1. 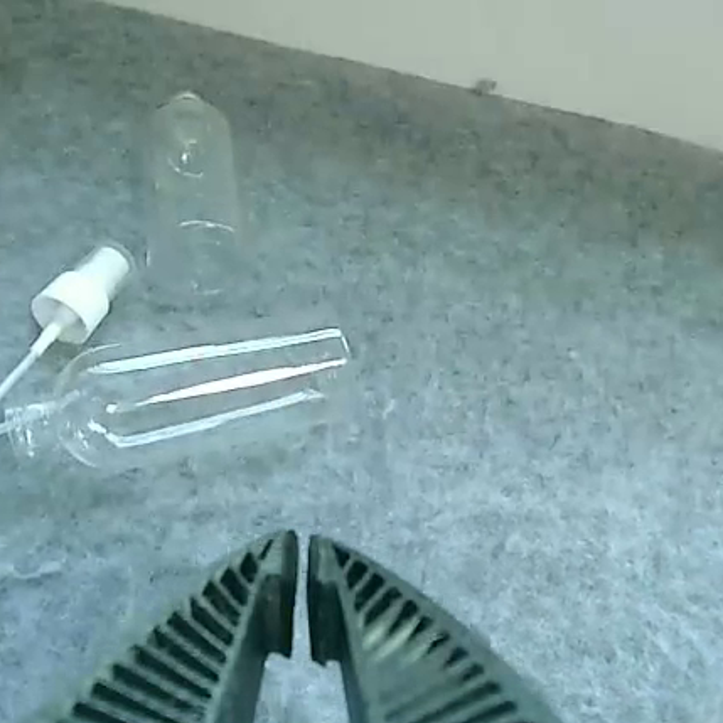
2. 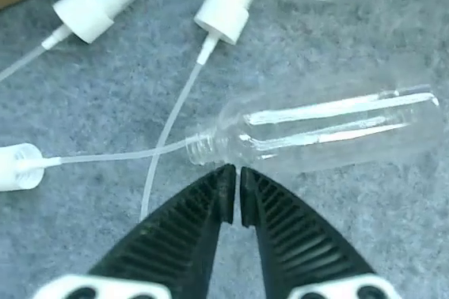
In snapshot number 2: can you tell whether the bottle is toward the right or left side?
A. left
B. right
B
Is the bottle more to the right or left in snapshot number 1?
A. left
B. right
A
